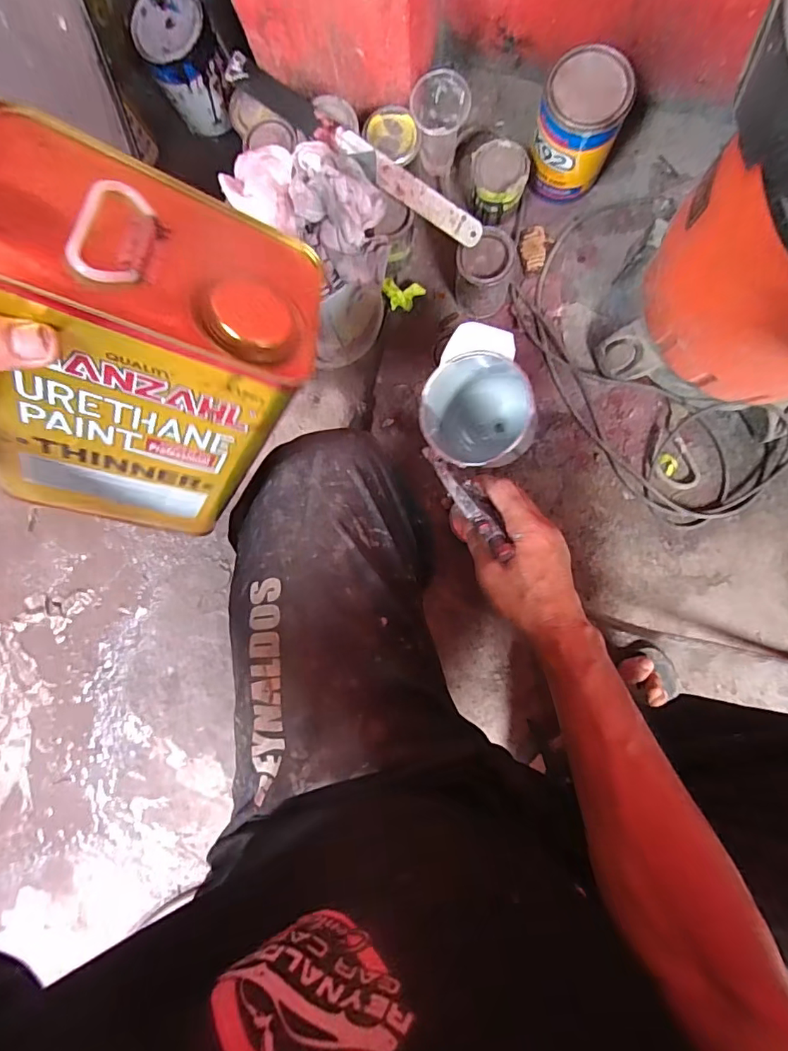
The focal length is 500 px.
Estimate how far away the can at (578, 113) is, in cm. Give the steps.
Edge pixels: (611, 47), (540, 196)
True size: about 21.0 cm
Apparent size = sqrt((611 - 540)^2 + (196 - 47)^2) = 165 px
Distance from the camera = focal length * true size / apparent size = 500 * 21.0 / 165 = 63.6 cm
